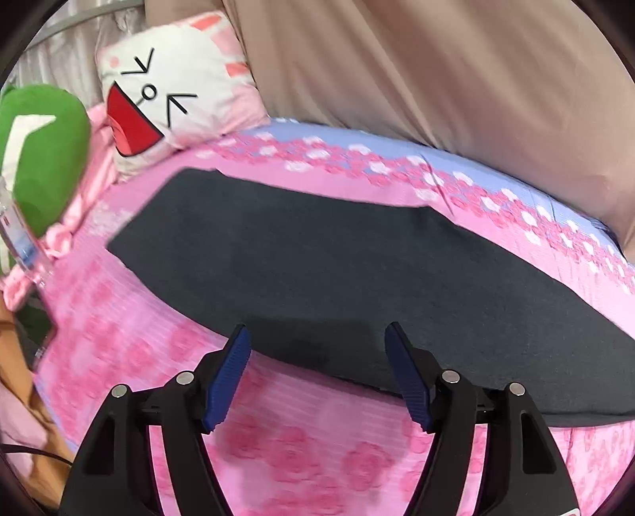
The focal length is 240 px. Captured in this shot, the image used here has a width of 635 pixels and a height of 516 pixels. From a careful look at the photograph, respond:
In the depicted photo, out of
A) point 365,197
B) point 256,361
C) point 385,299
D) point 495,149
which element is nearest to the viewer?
point 256,361

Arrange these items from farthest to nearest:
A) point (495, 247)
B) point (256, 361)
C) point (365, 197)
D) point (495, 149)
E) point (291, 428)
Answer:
1. point (495, 149)
2. point (365, 197)
3. point (495, 247)
4. point (256, 361)
5. point (291, 428)

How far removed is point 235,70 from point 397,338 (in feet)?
1.868

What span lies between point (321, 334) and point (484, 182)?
1.350 feet

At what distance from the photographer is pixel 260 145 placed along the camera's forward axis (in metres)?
0.414

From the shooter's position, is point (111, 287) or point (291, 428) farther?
point (111, 287)

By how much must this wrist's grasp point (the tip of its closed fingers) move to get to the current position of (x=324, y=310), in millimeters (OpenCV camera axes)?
(5, -1, 55)

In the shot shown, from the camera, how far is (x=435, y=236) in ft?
0.789

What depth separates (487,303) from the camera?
0.626 ft

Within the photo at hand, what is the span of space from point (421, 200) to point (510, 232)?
0.488ft

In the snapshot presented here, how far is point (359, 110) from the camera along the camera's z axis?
0.425 meters

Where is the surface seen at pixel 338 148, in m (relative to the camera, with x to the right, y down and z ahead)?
(0.038, -0.210, 0.403)

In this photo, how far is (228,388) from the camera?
0.272 feet

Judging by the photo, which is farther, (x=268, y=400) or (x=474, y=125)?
(x=474, y=125)

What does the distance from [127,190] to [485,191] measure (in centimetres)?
64.4

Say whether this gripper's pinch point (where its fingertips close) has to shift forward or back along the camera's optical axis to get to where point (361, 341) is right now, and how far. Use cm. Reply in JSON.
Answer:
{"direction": "forward", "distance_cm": 4.1}

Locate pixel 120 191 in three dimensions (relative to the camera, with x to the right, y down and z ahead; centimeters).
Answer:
(-37.2, -14.0, 33.6)

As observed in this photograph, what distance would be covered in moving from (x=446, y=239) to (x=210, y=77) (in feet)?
1.657

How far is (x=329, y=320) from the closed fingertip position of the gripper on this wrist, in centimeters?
5.1

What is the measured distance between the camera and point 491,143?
0.336m

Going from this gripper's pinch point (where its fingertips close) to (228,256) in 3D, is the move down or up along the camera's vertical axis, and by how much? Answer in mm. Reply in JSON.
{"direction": "up", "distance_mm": 43}

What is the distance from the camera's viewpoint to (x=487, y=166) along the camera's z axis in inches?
15.59

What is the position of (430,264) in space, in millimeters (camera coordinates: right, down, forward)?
(109, -1, 219)

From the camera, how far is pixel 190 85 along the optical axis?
326 mm

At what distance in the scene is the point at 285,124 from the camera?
498mm

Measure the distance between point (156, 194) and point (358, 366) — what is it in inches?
10.84

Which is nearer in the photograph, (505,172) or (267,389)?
(267,389)
